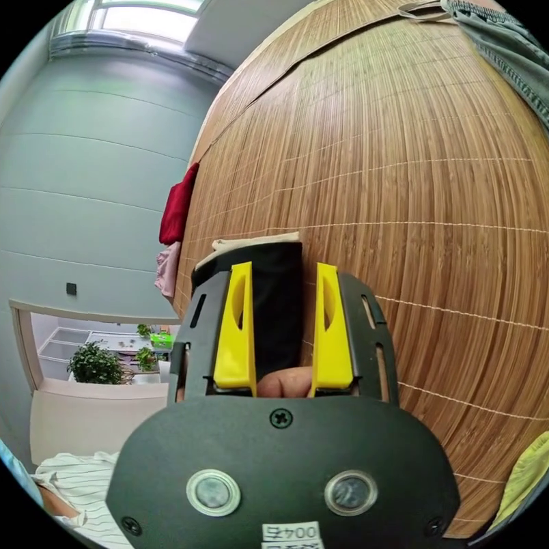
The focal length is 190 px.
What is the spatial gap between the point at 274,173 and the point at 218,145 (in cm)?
50.7

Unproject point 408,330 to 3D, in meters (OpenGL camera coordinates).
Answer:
(0.107, -0.046, -0.125)

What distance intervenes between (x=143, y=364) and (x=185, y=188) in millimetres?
3104

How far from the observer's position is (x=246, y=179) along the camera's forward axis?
1.273ft

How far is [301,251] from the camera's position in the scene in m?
0.221

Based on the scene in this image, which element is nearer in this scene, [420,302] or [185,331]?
[185,331]

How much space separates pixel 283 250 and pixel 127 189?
1897mm

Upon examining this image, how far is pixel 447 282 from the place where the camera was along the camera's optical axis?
0.106m

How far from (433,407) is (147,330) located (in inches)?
188.68

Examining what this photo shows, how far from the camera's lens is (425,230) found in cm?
12.3

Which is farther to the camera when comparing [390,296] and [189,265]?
[189,265]

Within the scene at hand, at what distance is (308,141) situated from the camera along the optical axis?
0.808ft

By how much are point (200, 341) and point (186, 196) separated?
97.2 centimetres

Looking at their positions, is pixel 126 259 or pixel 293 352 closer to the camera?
pixel 293 352

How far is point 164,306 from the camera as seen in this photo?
1707mm

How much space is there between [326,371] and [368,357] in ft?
0.059

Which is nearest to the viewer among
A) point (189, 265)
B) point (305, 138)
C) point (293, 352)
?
point (293, 352)

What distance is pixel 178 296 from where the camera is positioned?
0.773 m

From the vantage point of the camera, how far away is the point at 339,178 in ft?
0.646

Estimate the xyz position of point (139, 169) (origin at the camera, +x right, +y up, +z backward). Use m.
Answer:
(-1.262, 0.963, -1.358)

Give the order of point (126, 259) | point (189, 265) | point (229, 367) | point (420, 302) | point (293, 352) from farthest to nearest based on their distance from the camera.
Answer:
point (126, 259)
point (189, 265)
point (293, 352)
point (420, 302)
point (229, 367)

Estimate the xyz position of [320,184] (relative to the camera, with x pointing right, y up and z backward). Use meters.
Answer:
(0.057, 0.115, -0.221)

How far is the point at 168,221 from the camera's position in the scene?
0.926 meters
